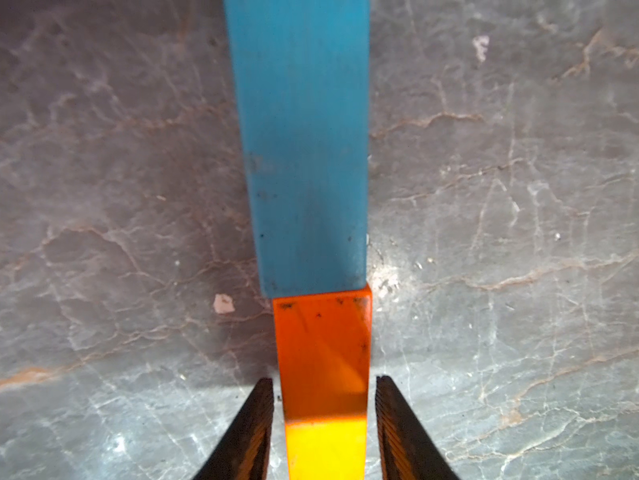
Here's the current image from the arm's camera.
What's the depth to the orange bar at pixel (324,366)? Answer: 83 mm
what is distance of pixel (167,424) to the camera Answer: 105 mm
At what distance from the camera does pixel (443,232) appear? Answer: 89 mm
